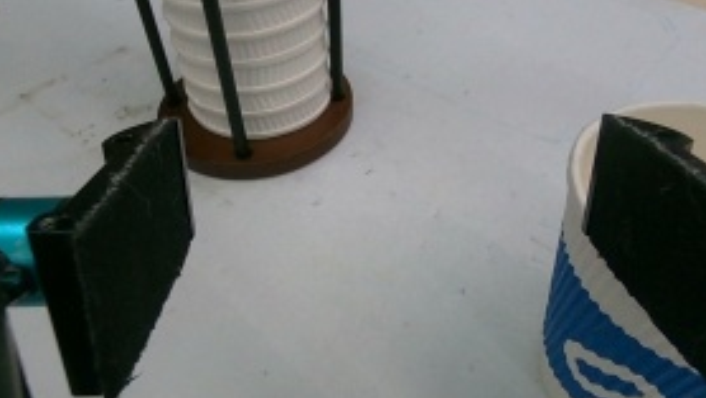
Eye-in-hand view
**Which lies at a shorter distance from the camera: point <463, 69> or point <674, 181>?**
point <674, 181>

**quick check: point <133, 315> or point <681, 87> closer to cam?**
point <133, 315>

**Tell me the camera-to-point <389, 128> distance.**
30.0 cm

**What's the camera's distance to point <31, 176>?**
28.1 cm

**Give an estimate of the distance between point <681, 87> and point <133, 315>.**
33.4 cm

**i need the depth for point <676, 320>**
8.5 cm

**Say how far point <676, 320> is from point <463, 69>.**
27.2 cm

